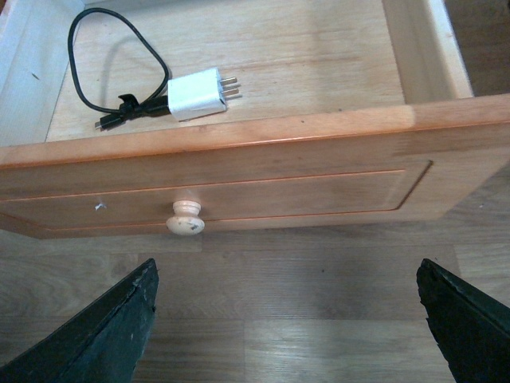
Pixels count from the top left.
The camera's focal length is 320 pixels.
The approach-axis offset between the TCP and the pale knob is 3.6in.
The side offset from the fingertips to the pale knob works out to 2.1in to the left.
